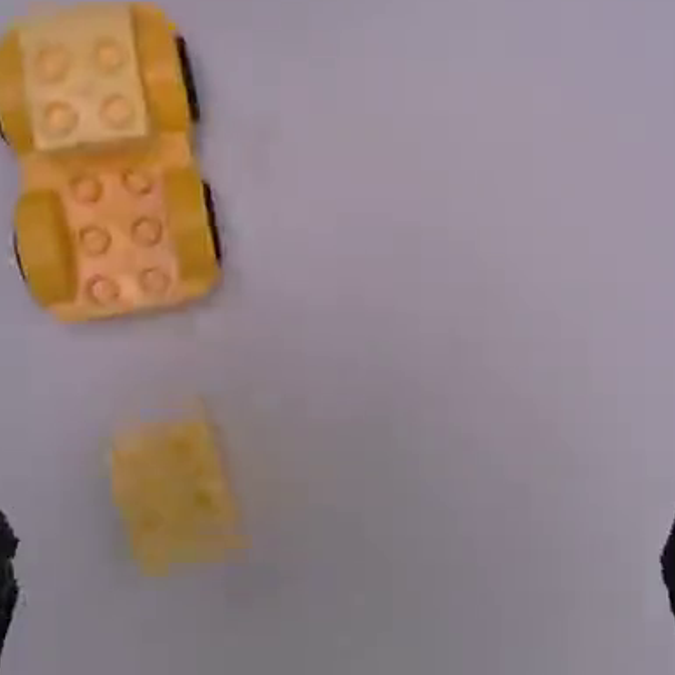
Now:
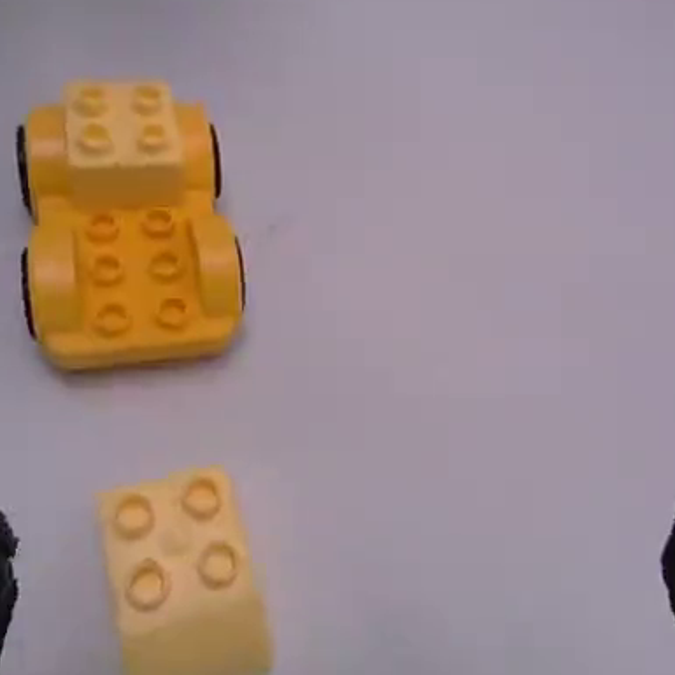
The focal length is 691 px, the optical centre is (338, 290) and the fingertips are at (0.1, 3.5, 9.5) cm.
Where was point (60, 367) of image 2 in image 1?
[65, 317]
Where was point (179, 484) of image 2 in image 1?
[168, 442]
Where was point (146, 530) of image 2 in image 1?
[144, 480]
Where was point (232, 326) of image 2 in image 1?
[210, 287]
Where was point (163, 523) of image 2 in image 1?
[157, 475]
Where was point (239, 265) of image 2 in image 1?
[209, 226]
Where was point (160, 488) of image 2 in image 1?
[154, 448]
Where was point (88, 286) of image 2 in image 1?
[77, 255]
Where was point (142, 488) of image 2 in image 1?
[140, 447]
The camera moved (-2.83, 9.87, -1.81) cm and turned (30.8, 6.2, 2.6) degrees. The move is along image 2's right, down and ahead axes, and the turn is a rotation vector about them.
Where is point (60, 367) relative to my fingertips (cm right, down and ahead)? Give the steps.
Match in image 1: (65, 317)
Lens distortion: small
Corrected for the turn = (65, 317) rotated by (-30.8, -6.2, -2.6) degrees = (-83, 774)
Disparity in y = 774 - 367 = 407 px
Pixels from centre = 774 - 290 = 484 px
Depth = (focal length * move down - pixels from centre * move ahead) / disparity = (691 * 9.87 - 484 * (-1.81)) / 407 = (6820.17 - (-876.04)) / 407 = 7696.21 / 407 = 18.9 cm
Right of the camera = (x - centre x) * depth / focal length = (60 - 338) * 18.9 / 691 = -7.6 cm
Down from the camera = (y - centre y) * depth / focal length = (367 - 290) * 18.9 / 691 = 2.1 cm
From the fingertips = (right, down, depth) - fingertips = (-7.6, 2.1, 18.9) - (0.1, 3.5, 9.5) = (-7.7, -1.4, 9.4) cm
Between the fingers? no
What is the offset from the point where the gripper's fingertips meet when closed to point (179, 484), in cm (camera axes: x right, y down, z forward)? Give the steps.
Match in image 1: (168, 442)
Lens distortion: small
Corrected for the turn = (168, 442) rotated by (-30.8, -6.2, -2.6) degrees = (28, 974)
Disparity in y = 974 - 484 = 490 px
Pixels from centre = 974 - 290 = 684 px
Depth = (focal length * move down - pixels from centre * move ahead) / disparity = (691 * 9.87 - 684 * (-1.81)) / 490 = (6820.17 - (-1238.04)) / 490 = 8058.21 / 490 = 16.4 cm
Right of the camera = (x - centre x) * depth / focal length = (179 - 338) * 16.4 / 691 = -3.8 cm
Down from the camera = (y - centre y) * depth / focal length = (484 - 290) * 16.4 / 691 = 4.6 cm
From the fingertips = (right, down, depth) - fingertips = (-3.8, 4.6, 16.4) - (0.1, 3.5, 9.5) = (-3.9, 1.1, 6.9) cm
Between the fingers? no
